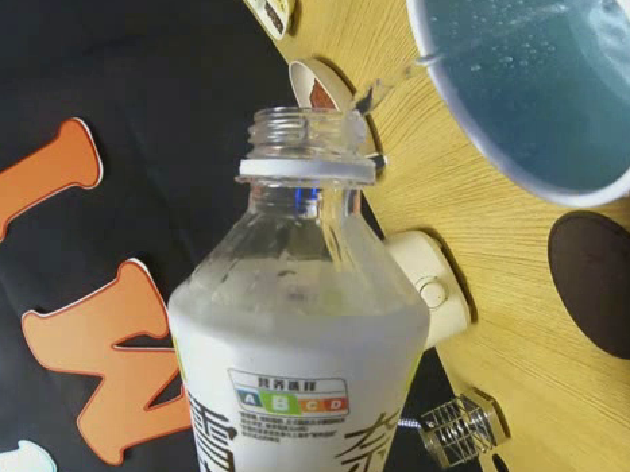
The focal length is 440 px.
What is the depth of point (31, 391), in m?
0.717
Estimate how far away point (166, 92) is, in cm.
62.1
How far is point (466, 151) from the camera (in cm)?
30.3
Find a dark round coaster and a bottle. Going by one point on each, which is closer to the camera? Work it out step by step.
Dark round coaster: pixel (609, 281), depth ~ 21.5 cm
Bottle: pixel (297, 312), depth ~ 7.9 cm
Compare the depths: 7.9 < 21.5
Closer to the camera: bottle
